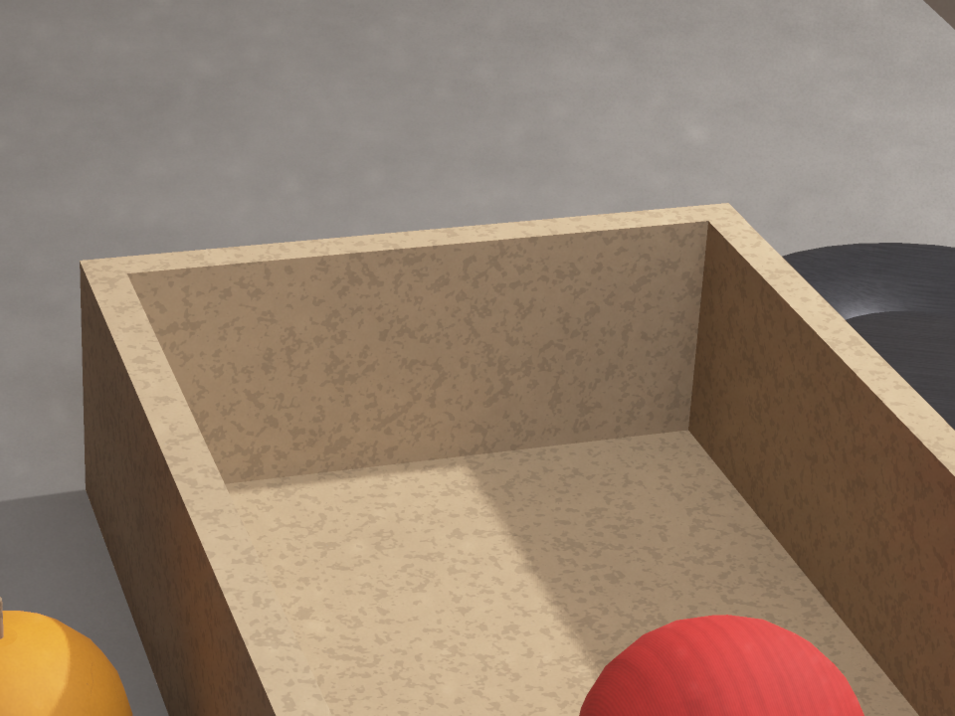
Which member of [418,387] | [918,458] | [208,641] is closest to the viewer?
[208,641]

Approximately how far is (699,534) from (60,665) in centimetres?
23.0

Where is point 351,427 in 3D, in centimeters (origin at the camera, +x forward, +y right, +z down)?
(76.7, -3.8, 2.1)

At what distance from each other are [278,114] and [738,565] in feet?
1.23

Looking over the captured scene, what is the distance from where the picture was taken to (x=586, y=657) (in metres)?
0.69

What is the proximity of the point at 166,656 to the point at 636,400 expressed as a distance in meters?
0.20

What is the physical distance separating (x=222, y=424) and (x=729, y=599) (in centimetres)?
15.7

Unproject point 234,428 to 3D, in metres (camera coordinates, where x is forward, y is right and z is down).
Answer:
(0.755, -0.072, 0.021)

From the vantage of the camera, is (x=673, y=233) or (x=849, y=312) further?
(x=849, y=312)

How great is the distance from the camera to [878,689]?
68.1 cm

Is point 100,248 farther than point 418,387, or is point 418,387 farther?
point 100,248

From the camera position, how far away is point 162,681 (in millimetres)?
665

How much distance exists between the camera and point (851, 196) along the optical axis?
3.244 feet

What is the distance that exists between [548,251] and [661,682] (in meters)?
0.23

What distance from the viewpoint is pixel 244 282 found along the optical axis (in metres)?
0.73

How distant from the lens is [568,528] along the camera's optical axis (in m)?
0.75

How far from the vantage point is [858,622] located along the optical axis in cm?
70.1

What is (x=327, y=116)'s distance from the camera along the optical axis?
1.04 metres

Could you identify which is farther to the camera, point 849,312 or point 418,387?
point 849,312

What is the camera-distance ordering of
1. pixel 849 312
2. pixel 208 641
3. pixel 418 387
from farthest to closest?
pixel 849 312
pixel 418 387
pixel 208 641

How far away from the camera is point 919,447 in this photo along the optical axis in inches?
25.82

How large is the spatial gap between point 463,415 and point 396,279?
5.3cm

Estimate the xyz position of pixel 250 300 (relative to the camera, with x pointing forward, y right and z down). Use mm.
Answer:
(738, -65, -16)
